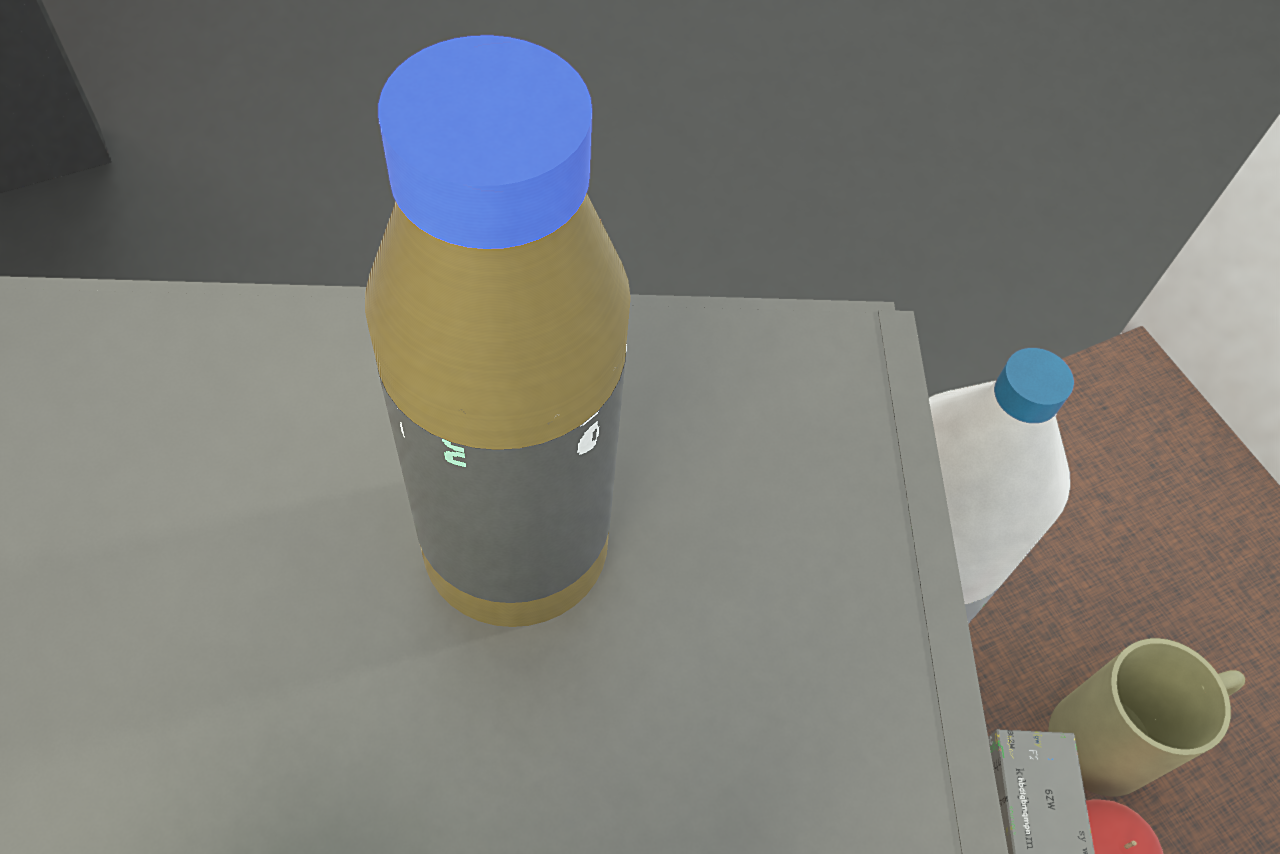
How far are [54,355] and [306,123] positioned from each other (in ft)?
5.30

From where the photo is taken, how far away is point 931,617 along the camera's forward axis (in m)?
0.28

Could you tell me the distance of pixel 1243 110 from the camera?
1.96m

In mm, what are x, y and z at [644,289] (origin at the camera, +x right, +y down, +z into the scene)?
(7, -204, 1669)

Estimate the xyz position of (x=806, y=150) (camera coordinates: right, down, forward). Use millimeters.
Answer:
(272, -451, 1840)

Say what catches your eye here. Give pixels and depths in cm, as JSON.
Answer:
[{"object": "bottle", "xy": [499, 326], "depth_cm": 17.5}]

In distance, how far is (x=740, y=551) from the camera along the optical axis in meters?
0.28

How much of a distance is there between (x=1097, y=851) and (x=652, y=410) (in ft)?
1.61

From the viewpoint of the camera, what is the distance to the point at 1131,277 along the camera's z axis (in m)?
1.74

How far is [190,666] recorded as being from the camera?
0.847ft

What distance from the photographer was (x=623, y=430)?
0.30 m

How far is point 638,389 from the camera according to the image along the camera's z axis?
0.30m

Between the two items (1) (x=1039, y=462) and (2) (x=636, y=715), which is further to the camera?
(1) (x=1039, y=462)

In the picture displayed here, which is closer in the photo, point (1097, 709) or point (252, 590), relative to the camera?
point (252, 590)

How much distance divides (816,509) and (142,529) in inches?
6.59

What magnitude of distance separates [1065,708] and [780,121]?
1.34 metres

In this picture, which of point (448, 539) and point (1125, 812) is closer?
point (448, 539)

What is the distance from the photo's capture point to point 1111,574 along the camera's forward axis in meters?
0.80
